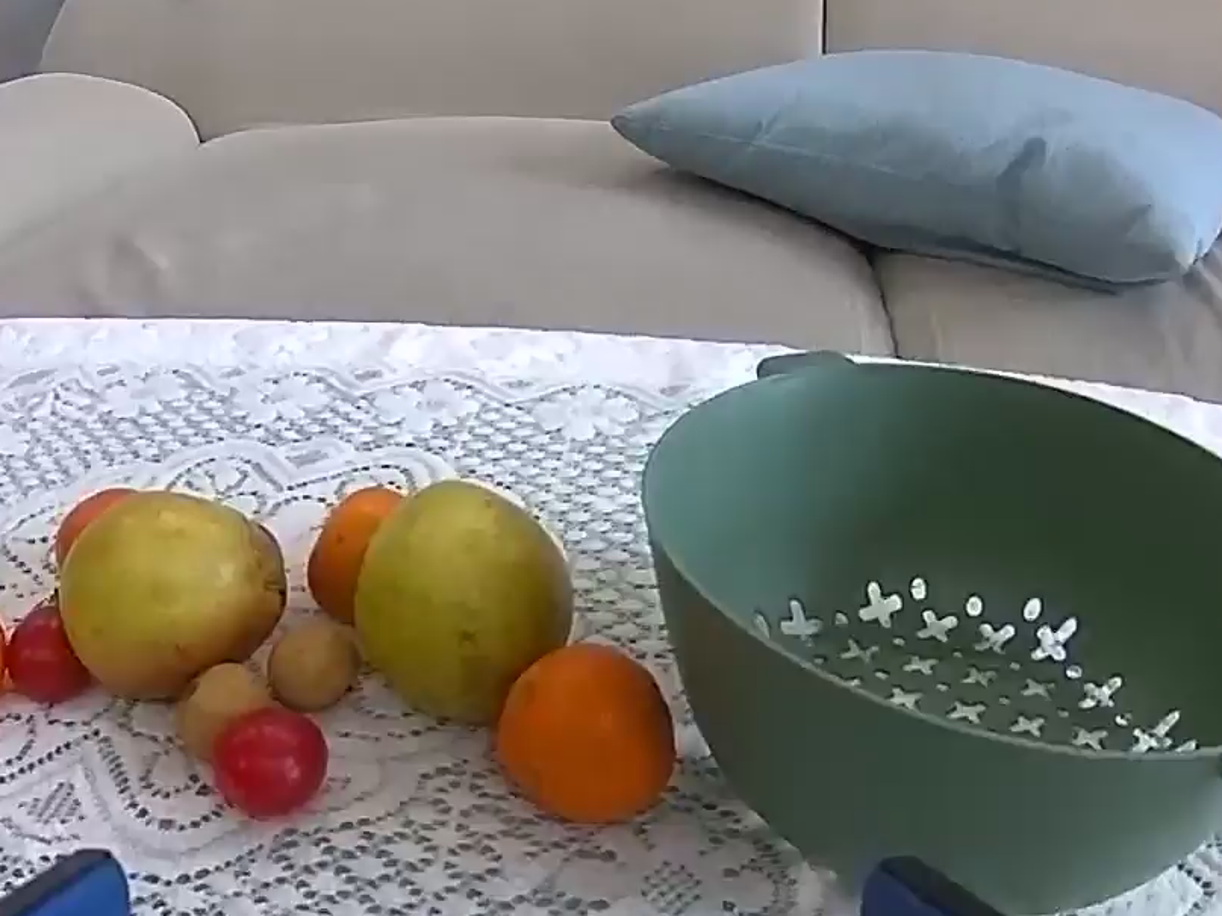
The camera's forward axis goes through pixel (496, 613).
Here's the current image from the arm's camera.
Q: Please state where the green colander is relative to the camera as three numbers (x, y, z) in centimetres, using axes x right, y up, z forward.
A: 17.2, -1.2, 36.4
